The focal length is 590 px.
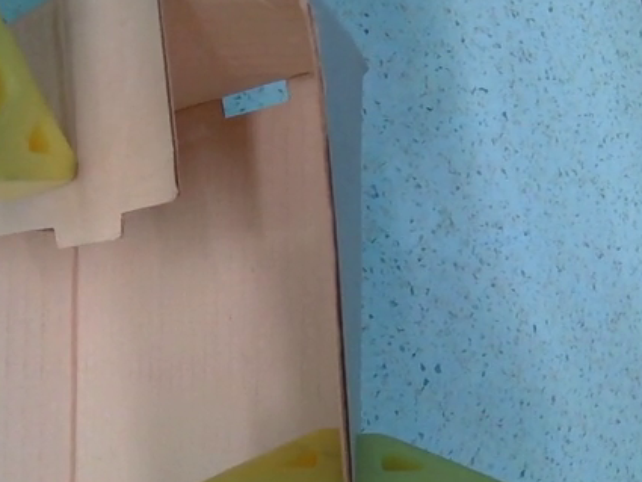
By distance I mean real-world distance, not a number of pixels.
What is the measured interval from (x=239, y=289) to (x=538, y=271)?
0.217 m

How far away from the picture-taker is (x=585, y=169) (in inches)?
13.18

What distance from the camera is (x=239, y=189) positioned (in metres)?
0.133

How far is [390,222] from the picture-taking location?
25.5 centimetres

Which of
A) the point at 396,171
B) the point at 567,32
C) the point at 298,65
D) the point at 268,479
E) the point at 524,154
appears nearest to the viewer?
the point at 268,479

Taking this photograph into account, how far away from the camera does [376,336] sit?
0.247 m

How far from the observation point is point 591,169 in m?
0.338

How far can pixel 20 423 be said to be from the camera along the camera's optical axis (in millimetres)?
155

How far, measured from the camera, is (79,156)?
0.331 feet

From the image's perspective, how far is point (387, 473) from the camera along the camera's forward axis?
0.075m

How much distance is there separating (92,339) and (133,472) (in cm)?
3.4

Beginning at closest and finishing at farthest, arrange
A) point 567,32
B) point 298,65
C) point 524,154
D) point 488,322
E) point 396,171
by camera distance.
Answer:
point 298,65 → point 396,171 → point 488,322 → point 524,154 → point 567,32

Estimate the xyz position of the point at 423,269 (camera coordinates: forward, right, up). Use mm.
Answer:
(263, 46, -13)

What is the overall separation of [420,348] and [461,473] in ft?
0.611

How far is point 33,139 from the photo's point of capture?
0.282ft

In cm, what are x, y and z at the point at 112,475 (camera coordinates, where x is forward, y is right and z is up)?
(14.8, -5.2, -5.8)

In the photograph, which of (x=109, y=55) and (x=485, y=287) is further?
(x=485, y=287)

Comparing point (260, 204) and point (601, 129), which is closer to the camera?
point (260, 204)

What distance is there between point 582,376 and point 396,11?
216mm

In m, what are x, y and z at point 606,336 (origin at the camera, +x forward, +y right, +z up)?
(0.333, 0.164, -0.055)

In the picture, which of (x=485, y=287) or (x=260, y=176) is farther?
(x=485, y=287)

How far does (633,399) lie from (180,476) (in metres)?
0.302

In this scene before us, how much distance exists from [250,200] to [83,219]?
0.040m
